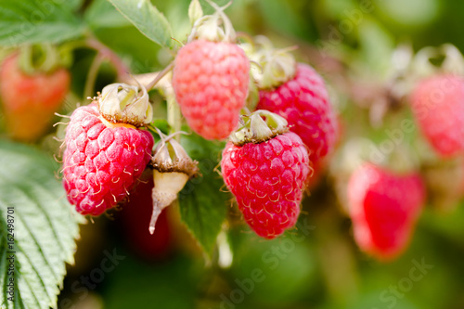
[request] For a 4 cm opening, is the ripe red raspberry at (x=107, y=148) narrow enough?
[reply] Yes
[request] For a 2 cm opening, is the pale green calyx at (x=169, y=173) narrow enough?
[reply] Yes
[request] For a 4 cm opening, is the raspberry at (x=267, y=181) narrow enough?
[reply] Yes
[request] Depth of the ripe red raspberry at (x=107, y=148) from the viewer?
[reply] It's 13.8 cm away.
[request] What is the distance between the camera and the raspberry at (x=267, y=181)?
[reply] Somewhere near 14.4 cm.
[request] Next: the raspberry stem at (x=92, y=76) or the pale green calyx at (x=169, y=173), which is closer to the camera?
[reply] The pale green calyx.
